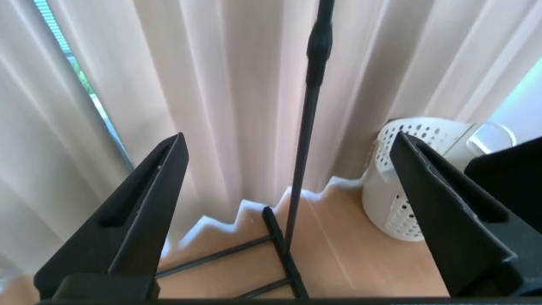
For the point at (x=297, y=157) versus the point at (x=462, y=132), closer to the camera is the point at (x=297, y=157).
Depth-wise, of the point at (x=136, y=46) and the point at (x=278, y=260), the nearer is the point at (x=136, y=46).
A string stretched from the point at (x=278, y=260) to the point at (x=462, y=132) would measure eighty-three centimetres.
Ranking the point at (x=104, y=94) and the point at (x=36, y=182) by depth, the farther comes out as the point at (x=36, y=182).
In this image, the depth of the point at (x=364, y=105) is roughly ninety-three centimetres.
